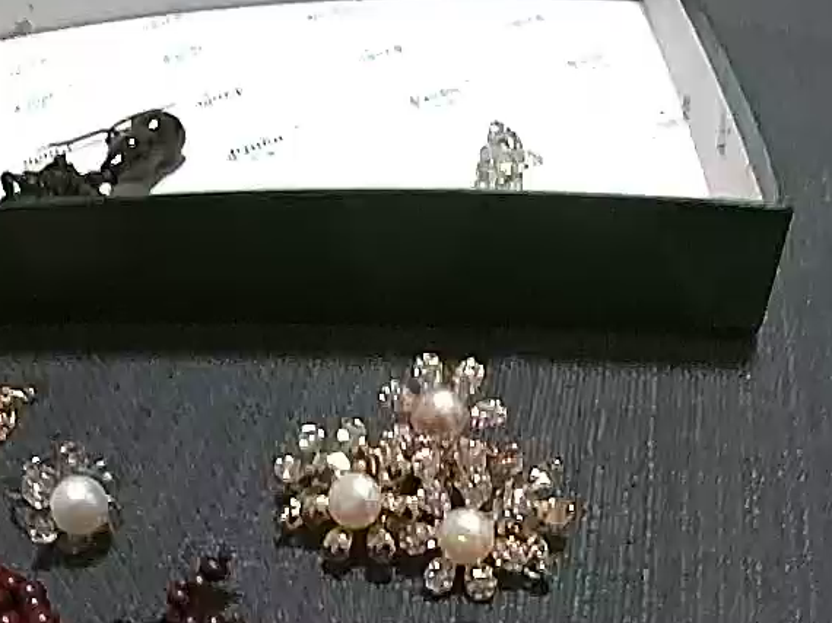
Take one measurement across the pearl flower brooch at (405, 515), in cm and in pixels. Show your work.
Physical size ~ 3.9 cm
Opposite edges: (328, 561), (521, 447)
Size in the image = sqrt((521 - 328)**2 + (561 - 447)**2) = 224 px
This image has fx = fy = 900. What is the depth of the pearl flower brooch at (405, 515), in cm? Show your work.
Distance = focal length * physical size / size in the image = 900 * 3.9 / 224 = 15.7 cm
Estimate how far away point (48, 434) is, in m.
0.18
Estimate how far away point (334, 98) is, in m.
0.27
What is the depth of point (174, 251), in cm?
18.4
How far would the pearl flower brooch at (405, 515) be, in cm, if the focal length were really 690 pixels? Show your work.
Distance = focal length * physical size / size in the image = 690 * 3.9 / 224 = 12.0 cm
